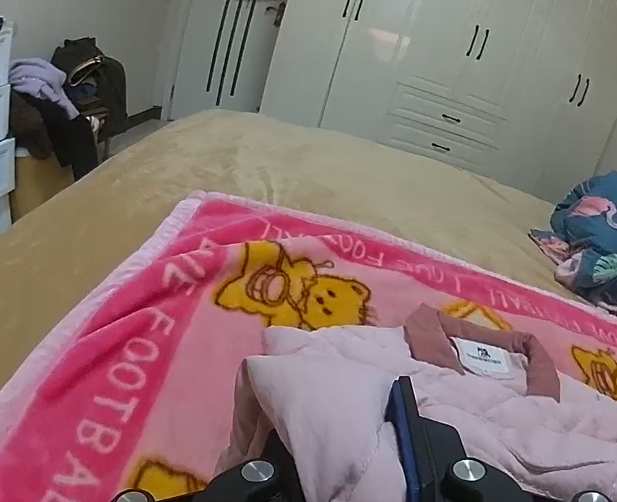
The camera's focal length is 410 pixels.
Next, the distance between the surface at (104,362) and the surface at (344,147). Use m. roughly 1.224 m
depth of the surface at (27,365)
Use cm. roughly 34.2 cm
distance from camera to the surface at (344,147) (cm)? roughly 145.1 cm
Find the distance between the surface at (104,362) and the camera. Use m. roughly 0.381 m
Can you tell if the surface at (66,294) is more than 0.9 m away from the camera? no
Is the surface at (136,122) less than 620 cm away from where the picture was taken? yes
